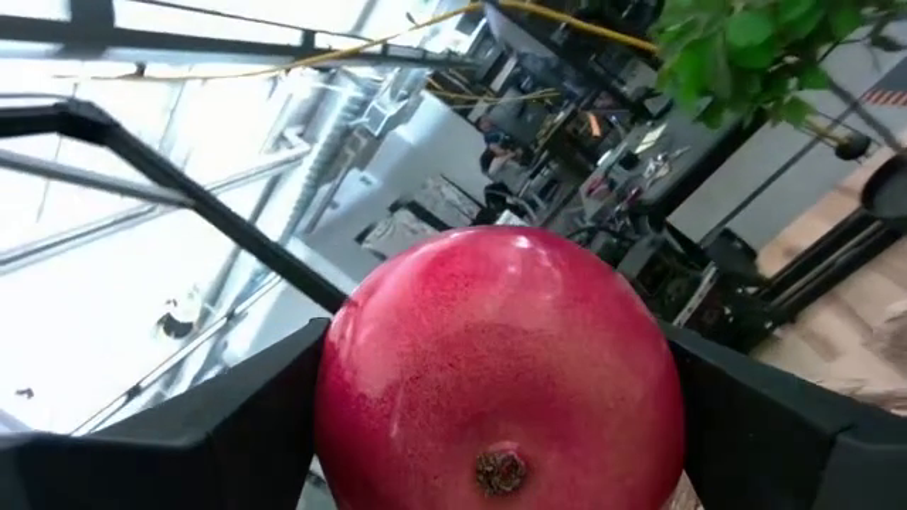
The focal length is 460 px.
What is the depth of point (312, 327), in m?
0.098
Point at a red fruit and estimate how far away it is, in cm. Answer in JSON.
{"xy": [499, 398], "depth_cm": 7.4}
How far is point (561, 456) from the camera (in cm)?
7.3
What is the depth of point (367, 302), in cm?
8.4
